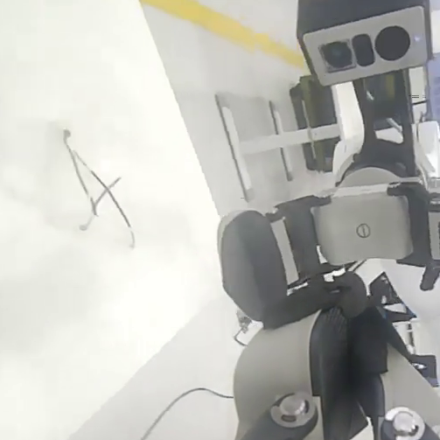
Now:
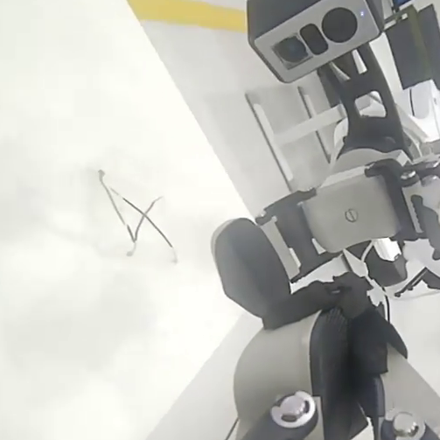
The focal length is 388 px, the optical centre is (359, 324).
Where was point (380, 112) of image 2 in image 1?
[397, 138]
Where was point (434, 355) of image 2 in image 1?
hidden
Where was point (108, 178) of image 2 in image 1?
[73, 142]
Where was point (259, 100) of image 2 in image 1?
[228, 104]
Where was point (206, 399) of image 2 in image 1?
[117, 403]
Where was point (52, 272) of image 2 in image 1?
out of view
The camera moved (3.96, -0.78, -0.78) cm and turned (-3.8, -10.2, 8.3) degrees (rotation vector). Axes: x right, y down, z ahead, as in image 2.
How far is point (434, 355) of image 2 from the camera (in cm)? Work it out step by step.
Match in image 1: hidden, so can't triangulate
Depth by eye ~ 376.4 cm
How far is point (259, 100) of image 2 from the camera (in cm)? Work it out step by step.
Match in image 1: (228, 104)
Lens distortion: small
With the camera's turn undone = (228, 104) rotated by (3.8, 10.2, -8.3) degrees = (266, 97)
Parallax in x = 266 - 259 = 7 px, too small to triangulate
Depth by eye ~ 195.8 cm
